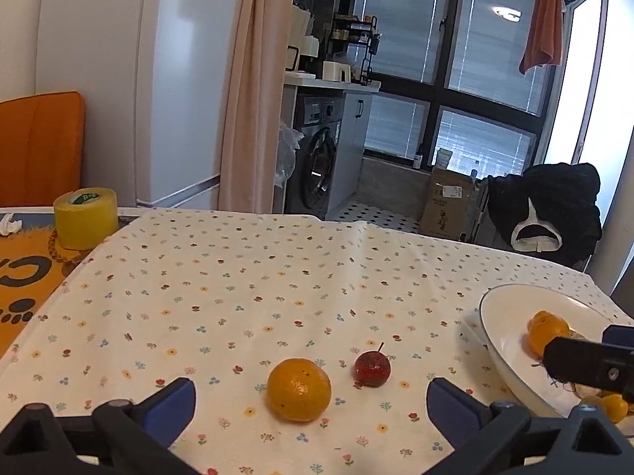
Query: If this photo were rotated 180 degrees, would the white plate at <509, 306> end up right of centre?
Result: no
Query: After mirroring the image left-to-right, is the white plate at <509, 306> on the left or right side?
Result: left
